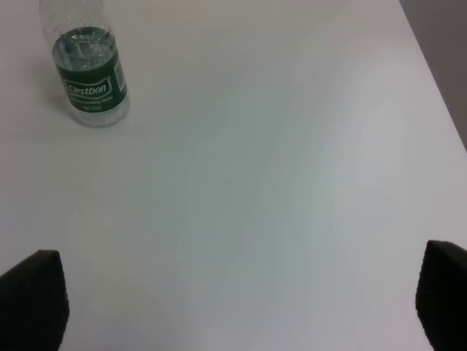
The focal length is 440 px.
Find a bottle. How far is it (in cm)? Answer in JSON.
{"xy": [88, 72], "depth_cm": 38.1}
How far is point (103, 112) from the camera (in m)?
0.420
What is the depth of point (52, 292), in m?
0.110
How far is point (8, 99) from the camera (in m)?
0.444
